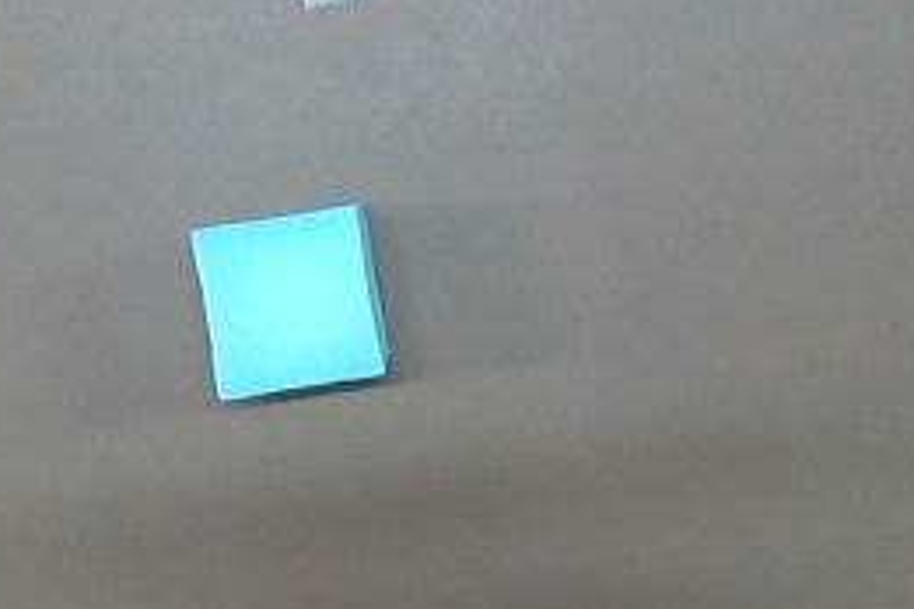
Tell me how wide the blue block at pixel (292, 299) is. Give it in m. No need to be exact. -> The width of the blue block at pixel (292, 299) is 0.06 metres.
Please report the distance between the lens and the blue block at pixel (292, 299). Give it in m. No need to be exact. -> The blue block at pixel (292, 299) sits 0.48 metres from the camera.
